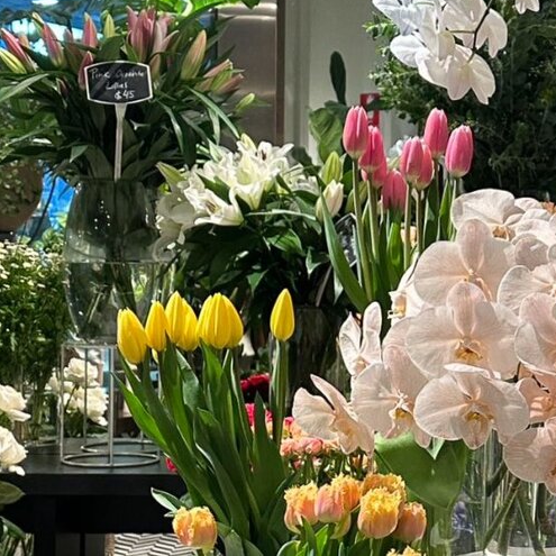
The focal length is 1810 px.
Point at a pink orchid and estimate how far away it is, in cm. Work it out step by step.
Position in the image: (471, 407)
Endpoints: (416, 403), (529, 411)
Size in pixels = sqrt((529 - 416)^2 + (411 - 403)^2) = 113 px
Actual size: about 9.4 cm
Depth = focal length * actual size / size in pixels = 1810 * 9.4 / 113 = 150.6 cm
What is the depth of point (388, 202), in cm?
233.8
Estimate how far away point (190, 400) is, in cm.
191.4
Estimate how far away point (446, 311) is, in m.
1.503
